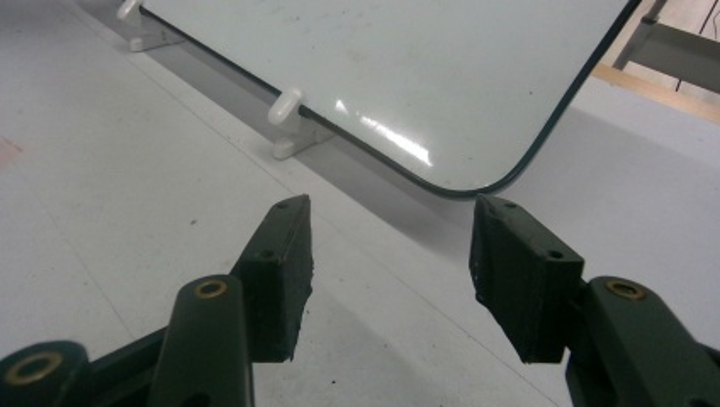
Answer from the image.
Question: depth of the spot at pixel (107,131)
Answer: 21.4 cm.

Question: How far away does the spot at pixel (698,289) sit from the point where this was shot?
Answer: 17.9 cm or so.

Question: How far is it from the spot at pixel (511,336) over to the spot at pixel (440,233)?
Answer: Roughly 10.5 cm.

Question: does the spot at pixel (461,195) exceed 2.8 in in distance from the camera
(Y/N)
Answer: Y

